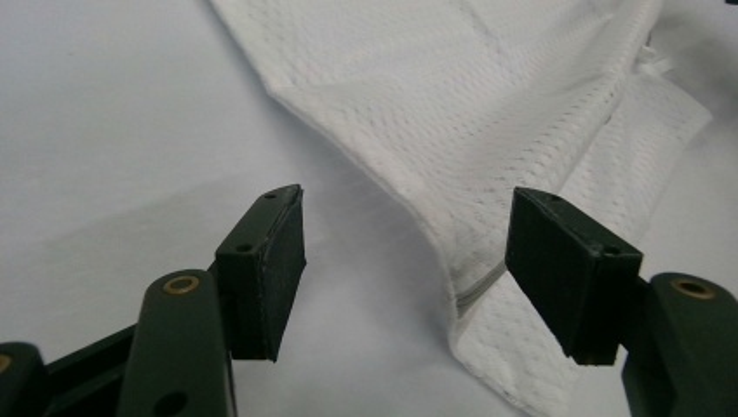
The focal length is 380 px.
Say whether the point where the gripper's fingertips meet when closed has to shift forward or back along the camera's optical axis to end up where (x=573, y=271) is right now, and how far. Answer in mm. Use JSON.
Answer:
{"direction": "back", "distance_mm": 35}

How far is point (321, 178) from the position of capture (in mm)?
149

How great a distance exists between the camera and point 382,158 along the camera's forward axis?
0.462ft

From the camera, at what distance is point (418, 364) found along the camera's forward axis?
13.5 centimetres

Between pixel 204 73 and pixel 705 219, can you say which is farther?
pixel 705 219

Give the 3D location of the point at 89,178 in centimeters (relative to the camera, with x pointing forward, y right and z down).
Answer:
(12.1, -9.0, -1.0)

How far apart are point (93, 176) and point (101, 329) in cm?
4.9

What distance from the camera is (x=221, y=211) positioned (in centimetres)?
13.1

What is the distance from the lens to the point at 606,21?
0.276 metres

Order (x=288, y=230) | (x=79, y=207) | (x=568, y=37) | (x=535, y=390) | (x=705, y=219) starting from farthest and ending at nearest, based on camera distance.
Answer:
1. (x=568, y=37)
2. (x=705, y=219)
3. (x=535, y=390)
4. (x=79, y=207)
5. (x=288, y=230)

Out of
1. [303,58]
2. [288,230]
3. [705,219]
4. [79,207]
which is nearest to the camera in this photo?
[288,230]

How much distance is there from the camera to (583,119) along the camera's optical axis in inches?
6.98

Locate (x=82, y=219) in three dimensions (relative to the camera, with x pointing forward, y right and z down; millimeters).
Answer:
(115, -88, 3)

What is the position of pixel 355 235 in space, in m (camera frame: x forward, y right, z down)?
(0.146, -0.005, 0.010)

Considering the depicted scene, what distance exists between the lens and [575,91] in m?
0.200

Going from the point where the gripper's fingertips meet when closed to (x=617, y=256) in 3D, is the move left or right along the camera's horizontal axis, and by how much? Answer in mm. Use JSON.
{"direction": "right", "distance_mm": 36}

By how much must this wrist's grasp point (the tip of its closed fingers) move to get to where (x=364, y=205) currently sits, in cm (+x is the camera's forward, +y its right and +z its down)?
(4.0, -1.2, -0.3)

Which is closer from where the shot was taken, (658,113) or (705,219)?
(705,219)

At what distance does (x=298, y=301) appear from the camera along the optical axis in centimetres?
12.9

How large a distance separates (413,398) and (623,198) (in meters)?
0.166

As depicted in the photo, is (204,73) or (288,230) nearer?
(288,230)

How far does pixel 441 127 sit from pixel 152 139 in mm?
122

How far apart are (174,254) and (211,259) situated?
11 mm

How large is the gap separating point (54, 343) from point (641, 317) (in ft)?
0.462

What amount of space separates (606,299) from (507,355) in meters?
0.083

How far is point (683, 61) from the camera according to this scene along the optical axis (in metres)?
0.302

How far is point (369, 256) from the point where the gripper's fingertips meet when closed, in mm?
38
